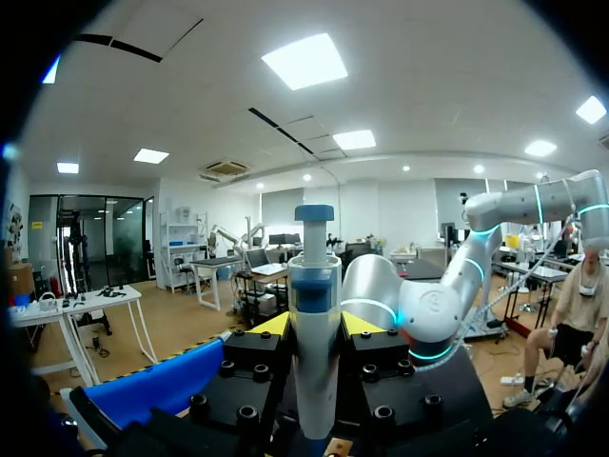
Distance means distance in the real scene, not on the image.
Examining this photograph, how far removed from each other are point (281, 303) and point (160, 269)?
128.01 inches

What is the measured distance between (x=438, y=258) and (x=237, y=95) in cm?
522.5

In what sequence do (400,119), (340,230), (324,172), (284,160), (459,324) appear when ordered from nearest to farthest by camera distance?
1. (459,324)
2. (400,119)
3. (284,160)
4. (324,172)
5. (340,230)

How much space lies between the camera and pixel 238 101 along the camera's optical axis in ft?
5.665

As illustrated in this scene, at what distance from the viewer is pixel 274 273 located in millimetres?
2140

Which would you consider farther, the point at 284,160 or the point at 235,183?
the point at 235,183

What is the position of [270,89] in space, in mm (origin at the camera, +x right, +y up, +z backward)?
(-437, 1509, -1605)

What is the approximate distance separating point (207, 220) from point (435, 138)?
5396 millimetres

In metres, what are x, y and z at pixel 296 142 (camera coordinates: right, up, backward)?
(-0.281, 1.544, -2.999)

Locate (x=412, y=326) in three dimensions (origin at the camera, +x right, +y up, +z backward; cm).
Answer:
(14.0, -12.5, -24.3)

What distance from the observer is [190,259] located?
4.108 metres

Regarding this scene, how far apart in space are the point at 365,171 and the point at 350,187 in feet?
2.848

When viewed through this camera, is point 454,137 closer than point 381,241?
Yes

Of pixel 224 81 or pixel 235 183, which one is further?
pixel 235 183

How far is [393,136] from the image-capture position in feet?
8.862

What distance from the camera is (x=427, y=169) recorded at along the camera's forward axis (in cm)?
385.3

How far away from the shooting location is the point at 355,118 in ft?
7.411

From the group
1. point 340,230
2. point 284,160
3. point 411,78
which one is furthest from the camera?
point 340,230

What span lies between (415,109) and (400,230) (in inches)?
134.57

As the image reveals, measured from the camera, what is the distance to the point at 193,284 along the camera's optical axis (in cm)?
393.1

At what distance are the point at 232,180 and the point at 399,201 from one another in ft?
14.166

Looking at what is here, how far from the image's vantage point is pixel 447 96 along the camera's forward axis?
4.688ft

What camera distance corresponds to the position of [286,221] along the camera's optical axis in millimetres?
6058
